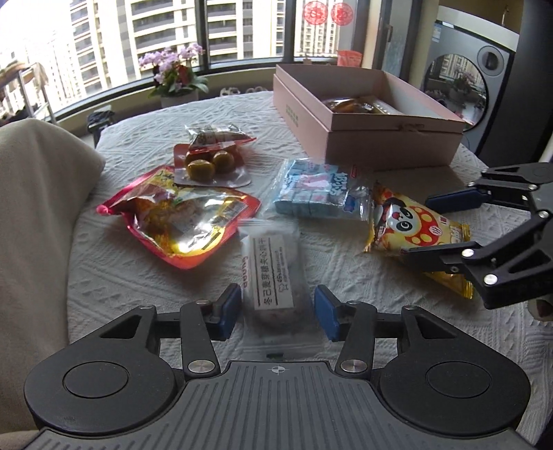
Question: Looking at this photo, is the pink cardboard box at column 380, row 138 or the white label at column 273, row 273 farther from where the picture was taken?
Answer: The pink cardboard box

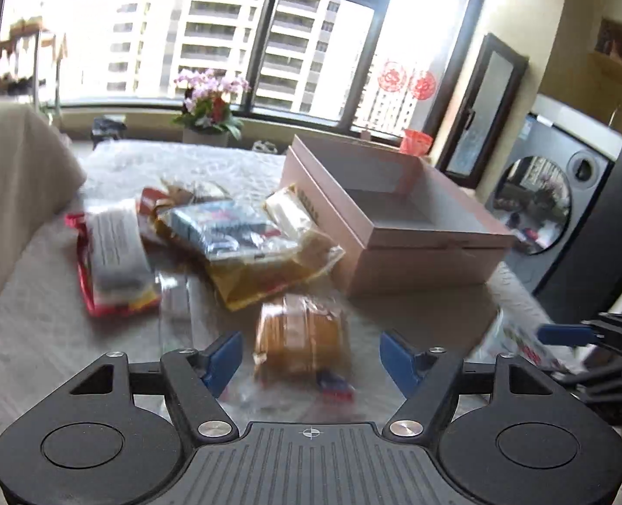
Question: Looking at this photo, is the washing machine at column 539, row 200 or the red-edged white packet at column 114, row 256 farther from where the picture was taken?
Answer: The washing machine

